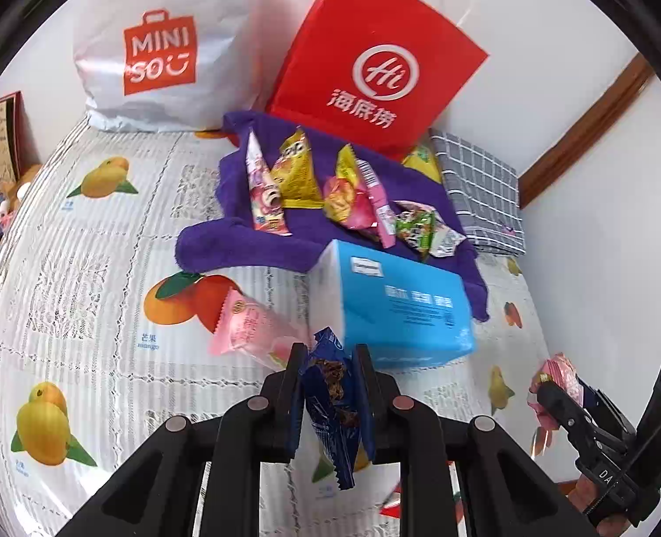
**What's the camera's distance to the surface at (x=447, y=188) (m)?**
About 0.420m.

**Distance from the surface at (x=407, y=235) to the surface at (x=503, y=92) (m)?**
About 0.437m.

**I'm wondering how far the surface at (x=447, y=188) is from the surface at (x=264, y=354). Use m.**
About 0.400m.

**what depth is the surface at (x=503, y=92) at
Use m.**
About 0.390m.

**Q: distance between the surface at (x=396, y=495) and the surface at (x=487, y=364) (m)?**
About 0.225m.

